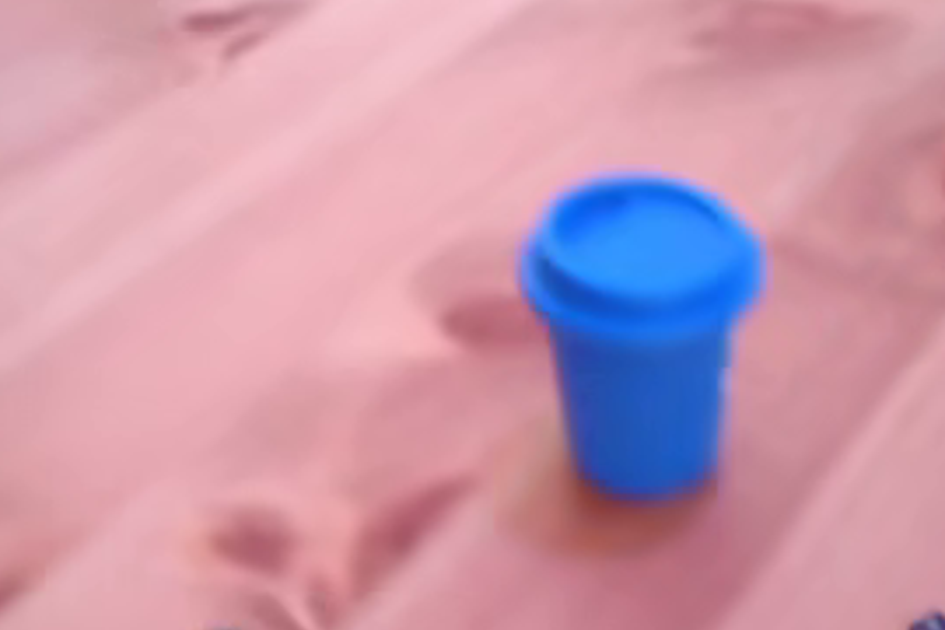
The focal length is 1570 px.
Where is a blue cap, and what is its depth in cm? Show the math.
Pixel: (638, 257)
Endpoints: (526, 257), (761, 257)
Size in pixels = 761 - 526 = 235 px
Physical size ~ 3.5 cm
Distance = focal length * physical size / size in pixels = 1570 * 3.5 / 235 = 23.4 cm
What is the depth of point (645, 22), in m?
0.38
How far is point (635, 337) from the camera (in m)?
0.22
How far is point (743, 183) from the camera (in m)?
0.32
